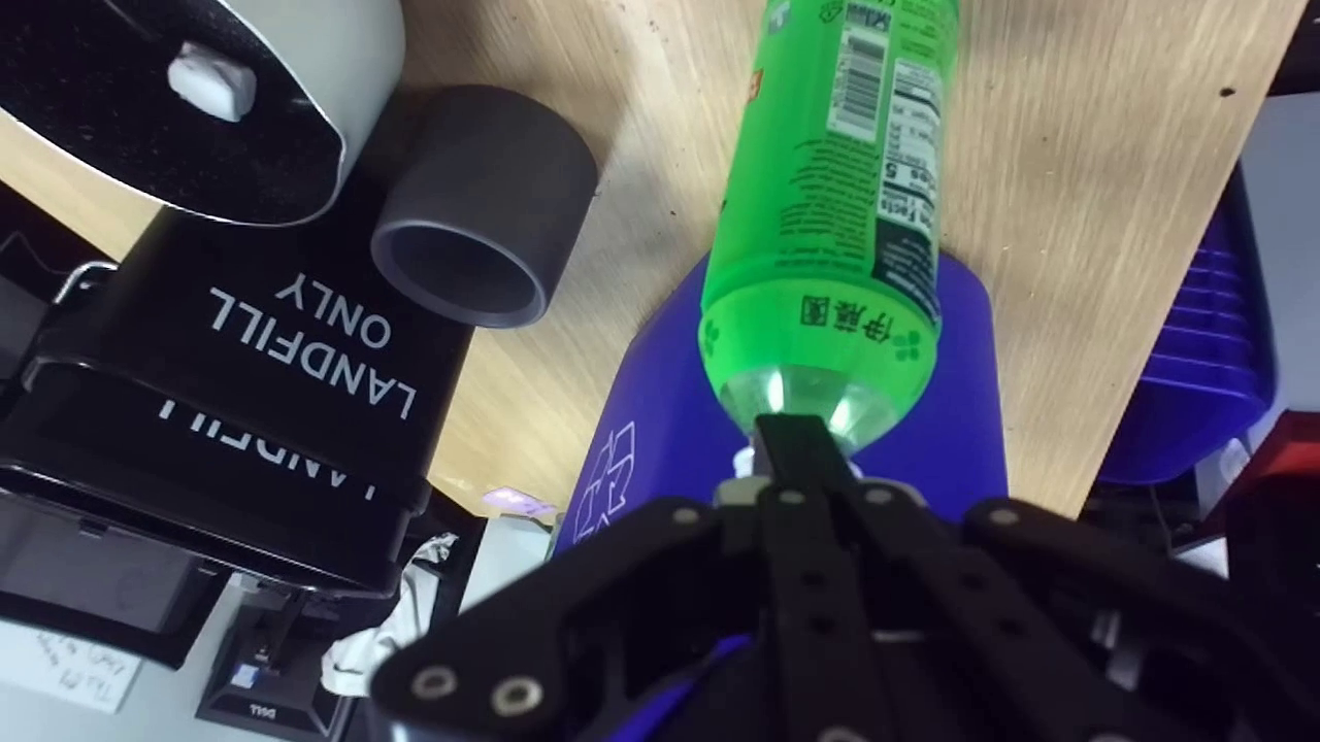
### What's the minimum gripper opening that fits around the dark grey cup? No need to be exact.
around 8 cm

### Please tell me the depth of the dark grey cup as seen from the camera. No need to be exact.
around 33 cm

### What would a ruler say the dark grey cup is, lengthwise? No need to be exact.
around 12 cm

